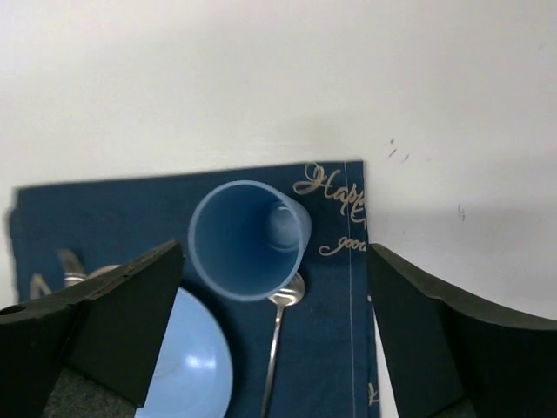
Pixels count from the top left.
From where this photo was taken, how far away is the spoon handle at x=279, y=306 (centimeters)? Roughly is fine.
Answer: 37 cm.
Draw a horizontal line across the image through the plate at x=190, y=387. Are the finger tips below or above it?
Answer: Above.
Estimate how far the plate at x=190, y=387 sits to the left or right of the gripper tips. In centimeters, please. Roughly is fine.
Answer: 11 cm left.
